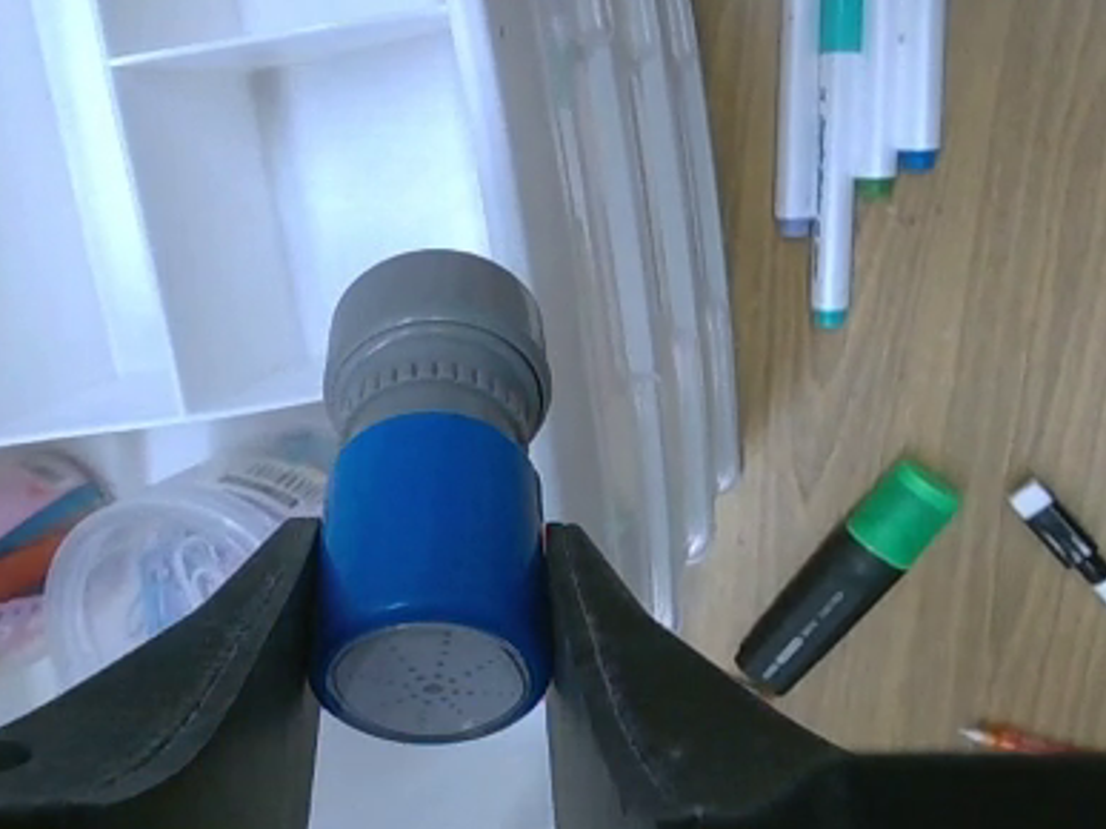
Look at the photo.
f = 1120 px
In reality, the green cap at column 913, row 501 is 1.3 inches wide.
Relative to the camera, the green cap at column 913, row 501 sits at a depth of 15.4 inches.
